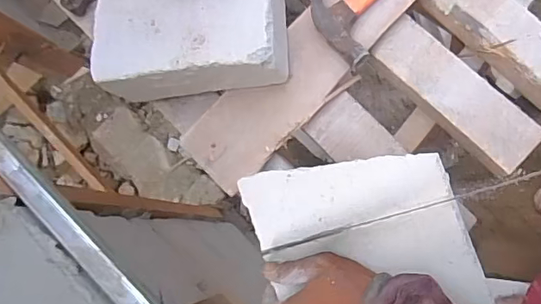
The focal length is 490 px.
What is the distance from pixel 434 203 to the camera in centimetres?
45.5

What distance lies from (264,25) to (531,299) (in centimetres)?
93.2

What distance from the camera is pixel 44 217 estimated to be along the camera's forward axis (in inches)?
29.71

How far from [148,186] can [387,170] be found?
1.59m

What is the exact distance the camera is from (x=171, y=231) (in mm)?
1246

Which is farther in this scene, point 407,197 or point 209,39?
point 209,39

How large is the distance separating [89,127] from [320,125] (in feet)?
5.50

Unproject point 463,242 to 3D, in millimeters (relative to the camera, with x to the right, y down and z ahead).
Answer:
(182, 86, 444)

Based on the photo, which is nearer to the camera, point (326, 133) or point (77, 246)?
point (326, 133)

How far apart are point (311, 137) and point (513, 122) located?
0.766 feet

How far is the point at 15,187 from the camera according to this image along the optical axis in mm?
766

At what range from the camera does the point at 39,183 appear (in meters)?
0.77

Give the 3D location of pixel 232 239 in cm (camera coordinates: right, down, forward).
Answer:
(-10.0, 24.7, 145.3)

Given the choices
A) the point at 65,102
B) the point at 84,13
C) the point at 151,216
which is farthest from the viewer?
the point at 65,102

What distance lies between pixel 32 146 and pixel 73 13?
1.62m

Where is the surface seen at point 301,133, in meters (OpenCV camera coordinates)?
(0.038, -0.022, 0.571)

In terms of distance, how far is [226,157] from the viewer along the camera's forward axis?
583mm

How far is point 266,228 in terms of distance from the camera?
50.0cm

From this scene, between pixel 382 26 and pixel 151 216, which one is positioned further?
pixel 151 216

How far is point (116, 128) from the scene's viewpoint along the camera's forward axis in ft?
6.71

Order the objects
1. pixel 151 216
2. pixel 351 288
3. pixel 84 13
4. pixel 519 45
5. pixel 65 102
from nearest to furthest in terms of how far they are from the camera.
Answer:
1. pixel 351 288
2. pixel 519 45
3. pixel 84 13
4. pixel 151 216
5. pixel 65 102

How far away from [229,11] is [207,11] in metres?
0.03

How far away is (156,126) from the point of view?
2.00m
